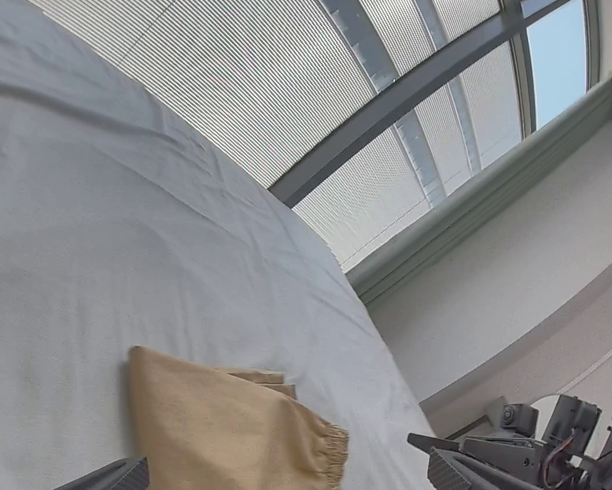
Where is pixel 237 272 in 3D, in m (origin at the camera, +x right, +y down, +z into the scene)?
(-0.116, 0.045, 0.500)

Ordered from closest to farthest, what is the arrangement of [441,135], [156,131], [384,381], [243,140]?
1. [156,131]
2. [384,381]
3. [243,140]
4. [441,135]

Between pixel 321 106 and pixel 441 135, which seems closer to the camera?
pixel 321 106

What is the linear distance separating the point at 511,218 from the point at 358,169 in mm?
1247

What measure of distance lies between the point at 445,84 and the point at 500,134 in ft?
2.052

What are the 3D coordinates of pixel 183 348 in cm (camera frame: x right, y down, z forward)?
(-12.6, 10.2, 27.7)

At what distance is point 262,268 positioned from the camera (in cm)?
60.9

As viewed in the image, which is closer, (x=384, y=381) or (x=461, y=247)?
(x=384, y=381)

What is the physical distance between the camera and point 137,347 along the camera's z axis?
0.203m

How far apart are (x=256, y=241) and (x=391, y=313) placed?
5.191 ft

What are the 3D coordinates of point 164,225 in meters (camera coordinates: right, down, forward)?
(-0.201, -0.034, 0.407)

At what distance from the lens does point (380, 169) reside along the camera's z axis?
1581mm

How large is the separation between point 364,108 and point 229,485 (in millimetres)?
1547

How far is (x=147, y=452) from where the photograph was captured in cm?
15.0

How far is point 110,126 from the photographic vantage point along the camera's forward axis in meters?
0.473

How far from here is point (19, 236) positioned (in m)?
0.196

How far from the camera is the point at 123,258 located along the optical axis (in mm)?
293

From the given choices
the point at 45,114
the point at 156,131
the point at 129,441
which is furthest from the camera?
the point at 156,131

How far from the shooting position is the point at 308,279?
2.775 ft

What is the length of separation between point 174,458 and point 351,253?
5.802ft

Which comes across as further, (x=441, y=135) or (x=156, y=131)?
(x=441, y=135)

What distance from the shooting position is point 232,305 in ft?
1.359

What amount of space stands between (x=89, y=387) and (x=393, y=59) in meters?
1.617
